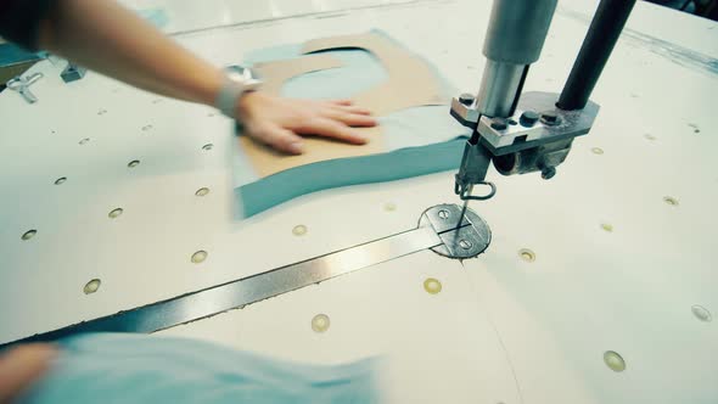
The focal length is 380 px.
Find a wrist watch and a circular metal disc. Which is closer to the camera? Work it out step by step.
Wrist watch: pixel (235, 88), depth ≈ 42.1 cm
Circular metal disc: pixel (456, 233), depth ≈ 38.1 cm
Compare the depths: 38.1 < 42.1
Closer to the camera: circular metal disc
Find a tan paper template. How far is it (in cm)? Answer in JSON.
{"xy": [374, 99], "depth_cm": 48.7}
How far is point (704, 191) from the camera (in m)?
0.416
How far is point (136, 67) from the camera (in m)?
0.365
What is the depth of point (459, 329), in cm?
31.8
